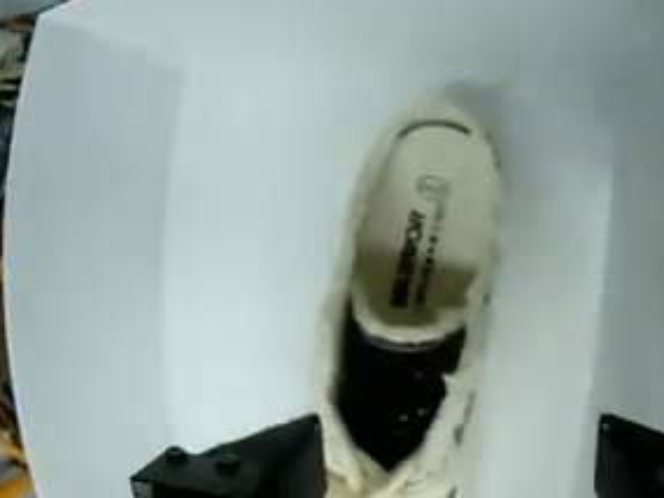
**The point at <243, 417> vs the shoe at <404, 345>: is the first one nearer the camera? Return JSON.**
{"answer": false}

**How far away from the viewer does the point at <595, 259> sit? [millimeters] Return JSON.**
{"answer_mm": 246}

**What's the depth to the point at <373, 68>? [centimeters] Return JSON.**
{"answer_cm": 28.3}

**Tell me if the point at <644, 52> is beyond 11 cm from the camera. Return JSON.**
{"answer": true}

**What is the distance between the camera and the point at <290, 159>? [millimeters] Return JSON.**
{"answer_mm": 307}

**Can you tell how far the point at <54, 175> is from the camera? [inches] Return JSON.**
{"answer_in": 9.4}

